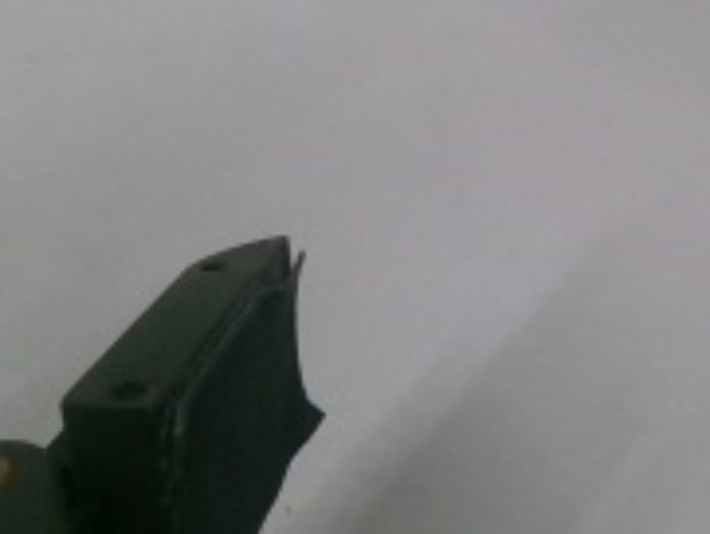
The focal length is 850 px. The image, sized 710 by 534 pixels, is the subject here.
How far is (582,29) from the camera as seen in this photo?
181 mm

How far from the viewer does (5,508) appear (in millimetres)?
66

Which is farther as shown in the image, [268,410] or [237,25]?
[237,25]

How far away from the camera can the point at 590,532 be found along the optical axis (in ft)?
0.42

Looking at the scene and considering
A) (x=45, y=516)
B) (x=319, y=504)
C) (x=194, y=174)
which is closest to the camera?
(x=45, y=516)

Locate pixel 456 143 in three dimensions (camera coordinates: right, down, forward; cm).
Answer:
(2.0, -2.4, 16.6)

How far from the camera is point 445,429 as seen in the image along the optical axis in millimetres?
137

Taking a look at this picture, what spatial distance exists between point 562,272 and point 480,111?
0.128 feet

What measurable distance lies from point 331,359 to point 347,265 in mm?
18

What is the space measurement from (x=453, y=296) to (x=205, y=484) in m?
0.08

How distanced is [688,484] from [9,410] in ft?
0.35

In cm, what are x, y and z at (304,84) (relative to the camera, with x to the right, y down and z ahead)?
(-0.9, -3.6, 17.3)

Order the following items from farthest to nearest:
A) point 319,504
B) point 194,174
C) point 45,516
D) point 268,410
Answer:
point 194,174 → point 319,504 → point 268,410 → point 45,516

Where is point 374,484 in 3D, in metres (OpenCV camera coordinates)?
(0.003, 0.034, 0.133)

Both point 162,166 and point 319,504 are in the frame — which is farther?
point 162,166

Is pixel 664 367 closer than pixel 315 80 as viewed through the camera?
Yes

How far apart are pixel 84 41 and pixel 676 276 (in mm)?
124

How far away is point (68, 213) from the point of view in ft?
0.52

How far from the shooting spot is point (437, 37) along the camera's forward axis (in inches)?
7.06

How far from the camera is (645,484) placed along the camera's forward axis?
5.17 inches

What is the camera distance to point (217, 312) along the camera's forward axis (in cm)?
8.3

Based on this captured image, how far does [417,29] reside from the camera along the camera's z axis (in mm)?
181
